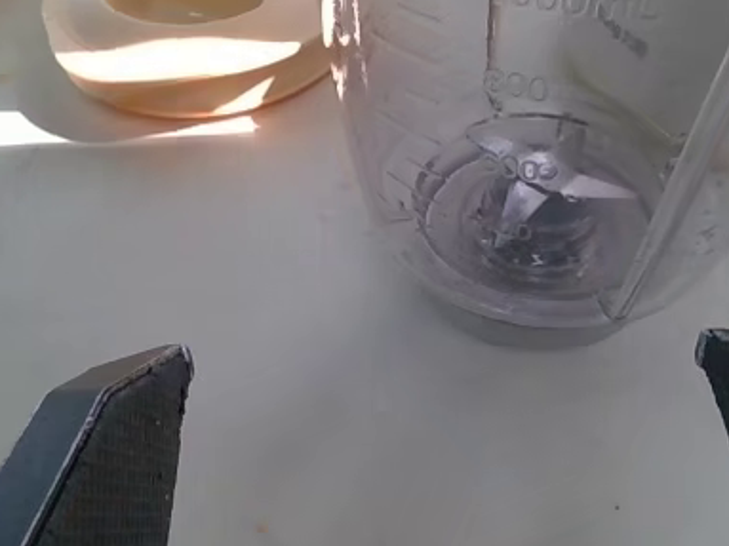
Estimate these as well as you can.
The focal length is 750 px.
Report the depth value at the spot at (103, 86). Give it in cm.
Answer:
~28.3 centimetres
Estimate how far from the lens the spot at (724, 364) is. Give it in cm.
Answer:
~9.8 centimetres
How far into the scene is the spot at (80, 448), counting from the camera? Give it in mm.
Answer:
~68 millimetres
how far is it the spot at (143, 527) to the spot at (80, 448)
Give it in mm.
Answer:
~17 millimetres
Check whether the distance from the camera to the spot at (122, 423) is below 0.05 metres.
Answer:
Nope
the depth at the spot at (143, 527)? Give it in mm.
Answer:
~80 millimetres
